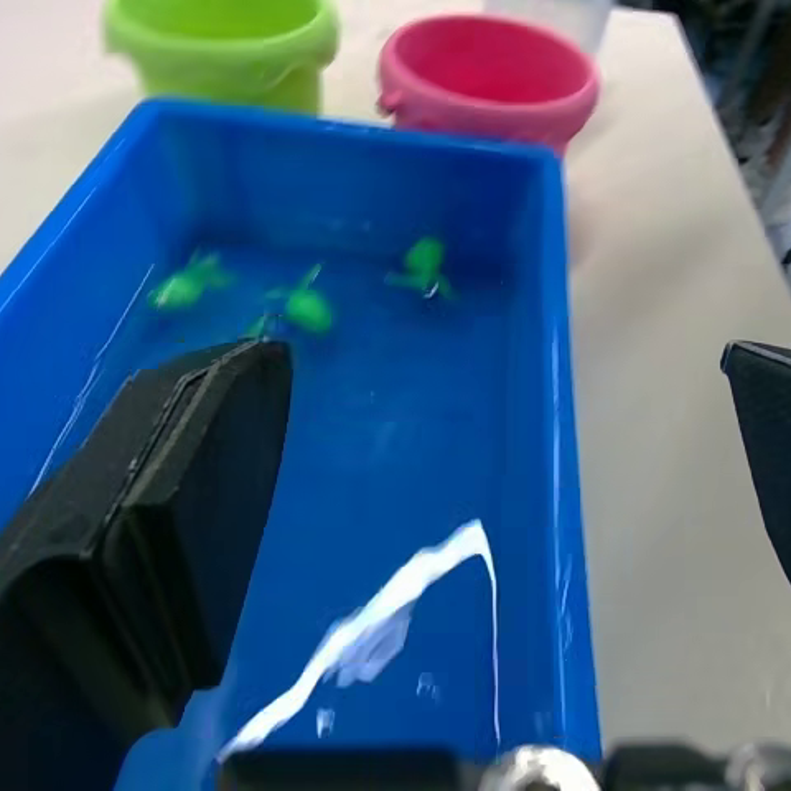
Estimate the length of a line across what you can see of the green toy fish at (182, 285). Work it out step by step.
True span ≈ 3.5 cm
Edges: (152, 304), (218, 264)
Apparent span = √((218 - 152)² + (304 - 264)²) = 77 px
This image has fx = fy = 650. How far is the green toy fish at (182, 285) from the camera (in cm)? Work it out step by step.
Depth = focal length · true span / apparent span = 650 · 3.5 / 77 = 29.5 cm
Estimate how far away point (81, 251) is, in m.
0.238
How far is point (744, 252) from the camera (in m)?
0.393
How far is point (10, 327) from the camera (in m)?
0.208
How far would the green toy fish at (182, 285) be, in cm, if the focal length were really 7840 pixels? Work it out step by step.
Depth = focal length · true span / apparent span = 7840 · 3.5 / 77 = 356.4 cm
